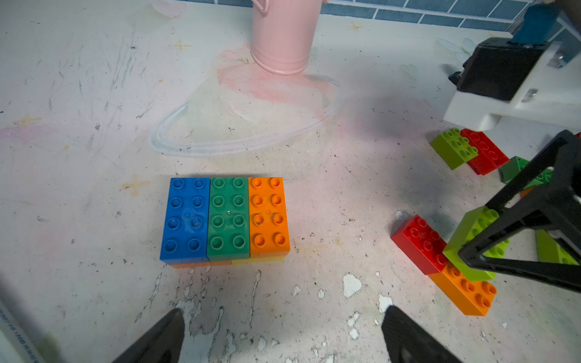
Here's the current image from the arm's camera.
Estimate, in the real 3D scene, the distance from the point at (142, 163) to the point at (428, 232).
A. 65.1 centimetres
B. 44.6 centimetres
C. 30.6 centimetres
C
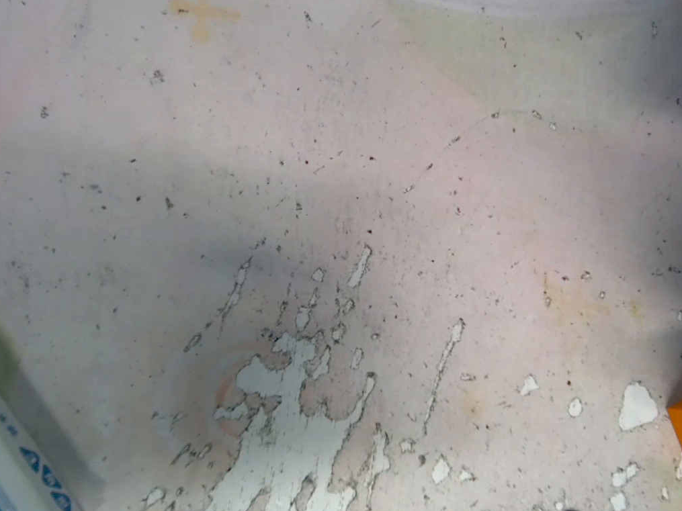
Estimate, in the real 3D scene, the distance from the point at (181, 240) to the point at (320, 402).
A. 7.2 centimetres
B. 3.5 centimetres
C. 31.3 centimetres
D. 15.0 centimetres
A
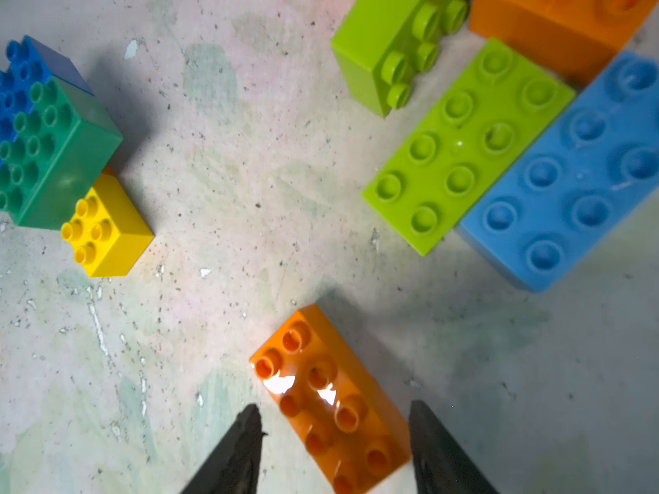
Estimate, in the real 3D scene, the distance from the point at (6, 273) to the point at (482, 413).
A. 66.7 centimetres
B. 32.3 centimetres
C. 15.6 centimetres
B
